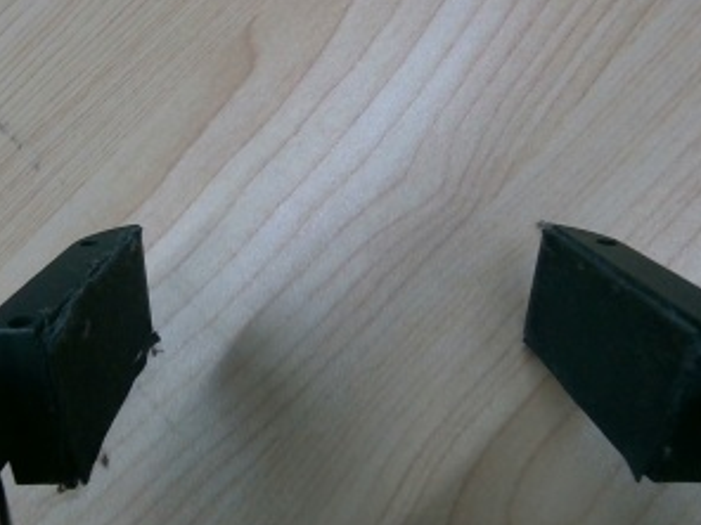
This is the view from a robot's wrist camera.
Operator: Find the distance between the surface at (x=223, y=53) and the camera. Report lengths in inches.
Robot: around 5.8 in
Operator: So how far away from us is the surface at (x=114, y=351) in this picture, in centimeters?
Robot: around 8.5 cm
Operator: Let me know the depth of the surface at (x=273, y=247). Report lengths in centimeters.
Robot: around 12.9 cm
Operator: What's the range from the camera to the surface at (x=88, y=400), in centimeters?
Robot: around 7.5 cm
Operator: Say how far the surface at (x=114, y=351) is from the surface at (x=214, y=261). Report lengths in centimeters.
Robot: around 4.9 cm
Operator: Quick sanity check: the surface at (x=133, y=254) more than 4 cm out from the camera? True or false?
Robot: true
